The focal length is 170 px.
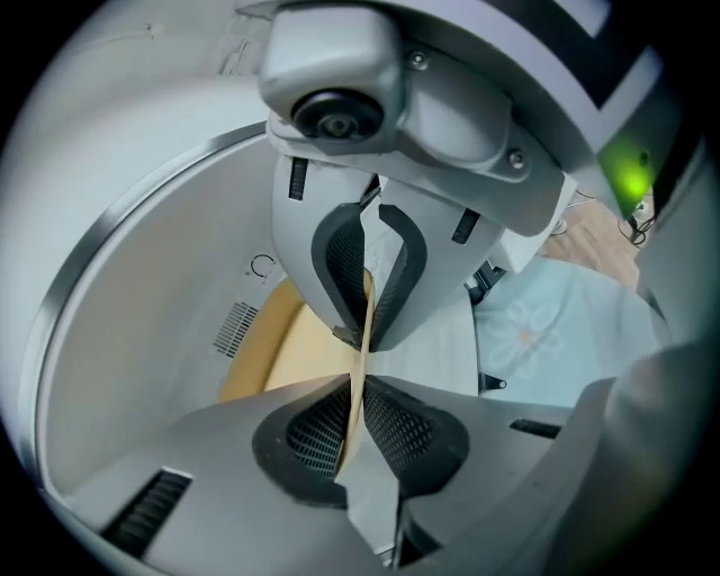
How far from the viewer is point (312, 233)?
0.083 meters

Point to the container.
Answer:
(276, 350)

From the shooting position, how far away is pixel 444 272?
0.081m

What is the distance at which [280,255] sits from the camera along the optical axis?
9.7 cm

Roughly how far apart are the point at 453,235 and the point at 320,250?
68 mm

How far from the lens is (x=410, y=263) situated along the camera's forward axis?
87 mm

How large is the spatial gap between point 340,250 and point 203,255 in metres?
0.173

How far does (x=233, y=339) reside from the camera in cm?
21.8

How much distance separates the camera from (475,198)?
51 millimetres

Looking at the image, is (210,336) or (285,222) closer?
(285,222)

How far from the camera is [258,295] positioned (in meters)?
0.265

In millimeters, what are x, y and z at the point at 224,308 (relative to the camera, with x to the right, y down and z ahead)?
(-212, 33, 223)

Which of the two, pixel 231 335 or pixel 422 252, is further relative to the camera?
pixel 231 335

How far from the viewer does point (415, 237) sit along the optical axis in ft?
0.251

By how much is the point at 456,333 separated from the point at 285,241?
29.6cm

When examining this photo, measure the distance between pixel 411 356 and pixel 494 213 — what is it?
11.01 inches

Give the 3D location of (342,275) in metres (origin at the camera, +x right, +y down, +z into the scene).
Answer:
(-0.012, -0.008, 0.110)

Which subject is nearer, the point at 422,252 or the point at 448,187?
the point at 448,187
